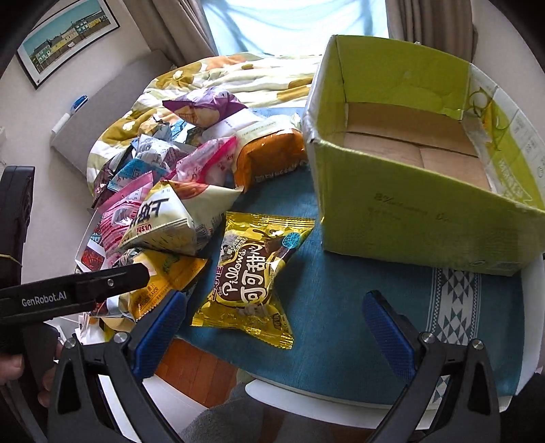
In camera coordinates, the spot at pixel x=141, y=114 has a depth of 809 millimetres.
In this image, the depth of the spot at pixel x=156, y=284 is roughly 156 millimetres.
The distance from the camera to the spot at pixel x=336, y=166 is 86 millimetres.
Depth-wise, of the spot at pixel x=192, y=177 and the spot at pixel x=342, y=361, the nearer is the spot at pixel x=342, y=361.
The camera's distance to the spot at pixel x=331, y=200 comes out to 111 millimetres.
